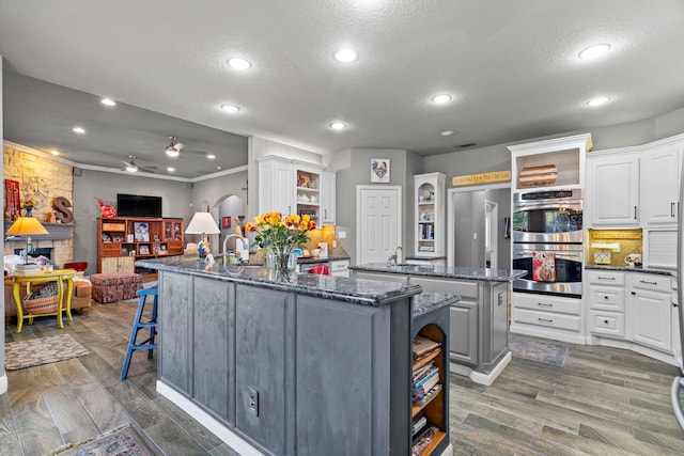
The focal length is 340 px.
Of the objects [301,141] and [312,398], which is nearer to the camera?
[312,398]

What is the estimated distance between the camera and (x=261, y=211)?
4.96 m

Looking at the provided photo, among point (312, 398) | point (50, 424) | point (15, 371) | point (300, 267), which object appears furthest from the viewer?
point (300, 267)

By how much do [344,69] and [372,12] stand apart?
799mm

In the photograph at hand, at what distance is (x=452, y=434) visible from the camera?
2193 millimetres

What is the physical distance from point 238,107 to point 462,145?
3.54 meters

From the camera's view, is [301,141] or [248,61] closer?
[248,61]

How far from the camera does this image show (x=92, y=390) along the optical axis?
2.80m

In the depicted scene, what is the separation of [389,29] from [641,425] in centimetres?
325

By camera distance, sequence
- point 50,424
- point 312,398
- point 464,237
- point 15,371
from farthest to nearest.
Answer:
point 464,237 > point 15,371 > point 50,424 > point 312,398

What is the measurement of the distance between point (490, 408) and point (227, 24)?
3.36m

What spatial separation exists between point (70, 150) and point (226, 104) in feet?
16.0

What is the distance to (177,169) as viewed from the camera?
8562 millimetres

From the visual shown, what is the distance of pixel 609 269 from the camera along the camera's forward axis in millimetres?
3947

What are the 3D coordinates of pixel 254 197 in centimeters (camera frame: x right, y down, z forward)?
(-132, -47, 506)

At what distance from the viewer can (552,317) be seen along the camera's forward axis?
4203 mm

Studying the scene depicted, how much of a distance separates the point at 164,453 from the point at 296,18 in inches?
113

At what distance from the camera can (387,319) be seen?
137cm

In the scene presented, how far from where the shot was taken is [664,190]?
364cm

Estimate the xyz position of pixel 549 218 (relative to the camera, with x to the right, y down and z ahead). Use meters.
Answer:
(2.63, -0.12, 4.23)

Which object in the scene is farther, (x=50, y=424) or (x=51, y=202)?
(x=51, y=202)

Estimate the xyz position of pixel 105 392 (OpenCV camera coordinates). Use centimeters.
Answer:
(-195, 136, 276)

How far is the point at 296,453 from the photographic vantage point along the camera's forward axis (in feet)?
5.53
